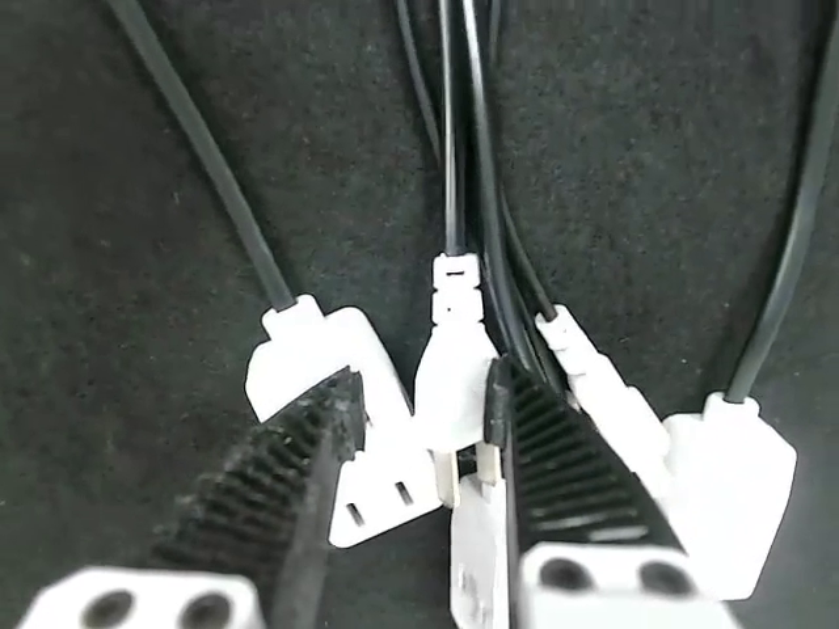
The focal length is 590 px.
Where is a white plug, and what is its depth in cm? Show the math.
Pixel: (729, 461)
Opposite edges: (670, 494), (788, 498)
Apparent span = √((788 − 670)² + (498 − 494)²) = 118 px
True span ≈ 3.1 cm
Distance = focal length × true span / apparent span = 590 × 3.1 / 118 = 15.5 cm
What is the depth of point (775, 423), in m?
0.162
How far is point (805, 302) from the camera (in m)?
0.145
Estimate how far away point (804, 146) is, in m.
0.128
